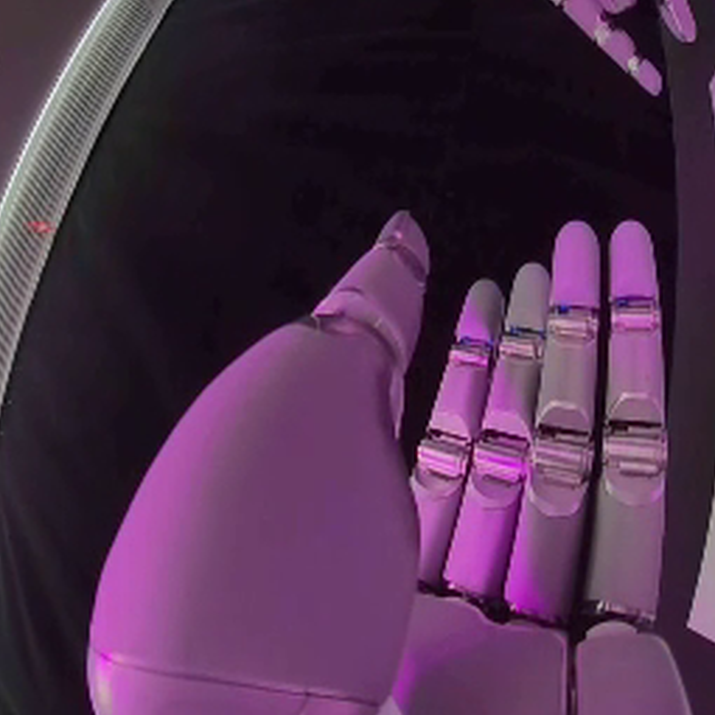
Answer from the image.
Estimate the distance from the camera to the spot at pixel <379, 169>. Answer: approximately 61.1 cm
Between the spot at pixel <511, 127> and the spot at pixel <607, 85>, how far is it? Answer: approximately 19.6 cm
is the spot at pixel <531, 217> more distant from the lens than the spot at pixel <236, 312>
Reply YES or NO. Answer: NO
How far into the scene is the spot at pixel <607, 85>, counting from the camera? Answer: approximately 51.3 cm
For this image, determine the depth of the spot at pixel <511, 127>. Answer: approximately 55.4 cm
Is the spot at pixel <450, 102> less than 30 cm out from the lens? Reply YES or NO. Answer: NO
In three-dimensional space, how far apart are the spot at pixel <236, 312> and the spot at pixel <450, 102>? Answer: approximately 47.0 cm
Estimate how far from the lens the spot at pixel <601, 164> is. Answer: approximately 49.5 cm
